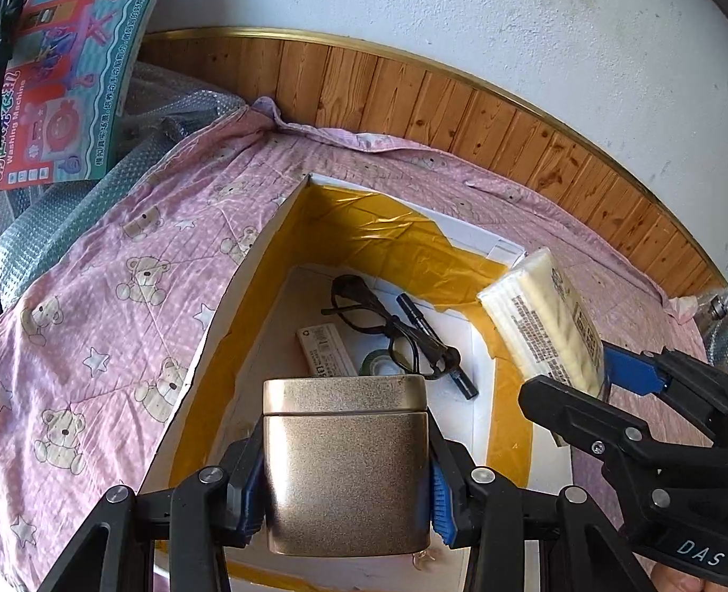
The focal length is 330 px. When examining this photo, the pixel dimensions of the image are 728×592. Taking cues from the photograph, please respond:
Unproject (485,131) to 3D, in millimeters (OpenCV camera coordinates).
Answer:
(241, -330, 558)

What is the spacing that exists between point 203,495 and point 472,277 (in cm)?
32.0

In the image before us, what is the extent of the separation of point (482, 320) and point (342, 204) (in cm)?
19.9

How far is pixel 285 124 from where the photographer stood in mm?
562

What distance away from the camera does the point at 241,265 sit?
191mm

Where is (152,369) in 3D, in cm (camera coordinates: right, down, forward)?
(-18.9, 6.2, 24.2)

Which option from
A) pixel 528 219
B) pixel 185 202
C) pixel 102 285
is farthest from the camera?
pixel 528 219

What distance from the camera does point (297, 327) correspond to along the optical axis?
31.0 centimetres

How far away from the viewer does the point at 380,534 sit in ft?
0.228

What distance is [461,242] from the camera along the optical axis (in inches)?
12.14

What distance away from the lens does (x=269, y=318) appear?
29.8cm

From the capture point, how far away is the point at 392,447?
0.079 m

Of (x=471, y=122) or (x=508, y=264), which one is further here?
(x=471, y=122)

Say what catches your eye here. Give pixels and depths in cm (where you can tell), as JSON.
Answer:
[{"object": "wooden panel", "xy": [453, 112], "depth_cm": 54.6}, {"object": "white cardboard box", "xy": [219, 340]}, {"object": "small label box", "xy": [328, 353], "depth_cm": 28.6}, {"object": "tape roll", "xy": [376, 364], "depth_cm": 30.1}, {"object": "black pen", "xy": [415, 312], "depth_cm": 35.0}, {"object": "pink bear-print bedsheet", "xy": [81, 340], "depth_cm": 22.7}]

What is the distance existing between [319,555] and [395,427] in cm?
4.2

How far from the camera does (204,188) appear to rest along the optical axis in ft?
1.382

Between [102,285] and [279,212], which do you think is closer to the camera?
[279,212]

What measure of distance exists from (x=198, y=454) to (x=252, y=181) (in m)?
0.379
